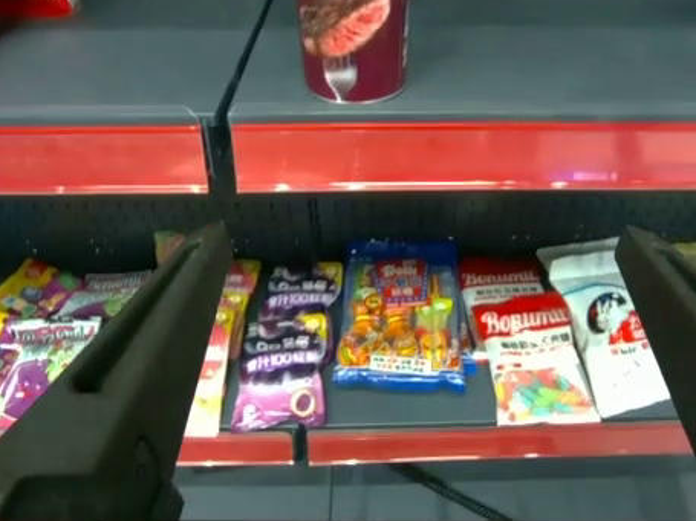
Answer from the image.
<question>Estimate how far from the lens pixel (617, 323) is.
(A) 36.8 cm
(B) 21.6 cm
(C) 62.5 cm</question>
<answer>C</answer>
<question>I need to know which is nearer the camera, pixel (355, 161) or pixel (297, 401).
(A) pixel (297, 401)
(B) pixel (355, 161)</question>
<answer>B</answer>
<question>What is the depth value of pixel (491, 262)?
(A) 118.6 cm
(B) 74.8 cm</question>
<answer>B</answer>
<question>What's the distance from my viewpoint to pixel (520, 352)?
(A) 199.9 cm
(B) 360.3 cm
(C) 110.9 cm
(D) 61.6 cm</question>
<answer>D</answer>
<question>From this vantage point, how far off is pixel (627, 313)?
(A) 63.3 cm
(B) 99.1 cm</question>
<answer>A</answer>
<question>Pixel (520, 352) is how far from pixel (621, 158)?
(A) 12.7 cm
(B) 37.4 cm
(C) 21.8 cm</question>
<answer>B</answer>
